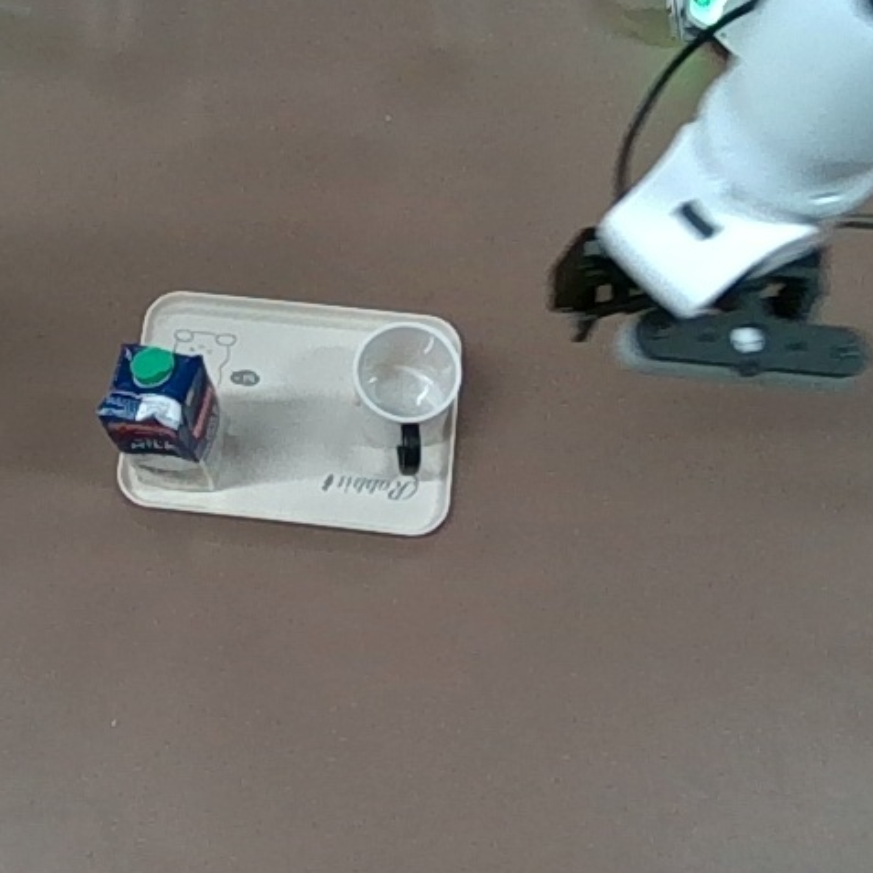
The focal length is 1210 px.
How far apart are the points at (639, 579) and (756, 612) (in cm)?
10.4
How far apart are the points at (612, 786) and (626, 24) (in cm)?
79.6
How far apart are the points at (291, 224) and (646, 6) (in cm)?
46.6
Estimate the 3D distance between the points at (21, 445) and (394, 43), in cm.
57.8
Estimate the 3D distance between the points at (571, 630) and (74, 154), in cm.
68.6
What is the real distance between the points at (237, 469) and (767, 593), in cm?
48.7
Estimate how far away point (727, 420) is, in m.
1.13
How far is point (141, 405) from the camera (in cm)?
91.5
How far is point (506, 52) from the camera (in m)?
1.28
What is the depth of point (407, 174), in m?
1.23
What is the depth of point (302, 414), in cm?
114.1
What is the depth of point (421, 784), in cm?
101.7
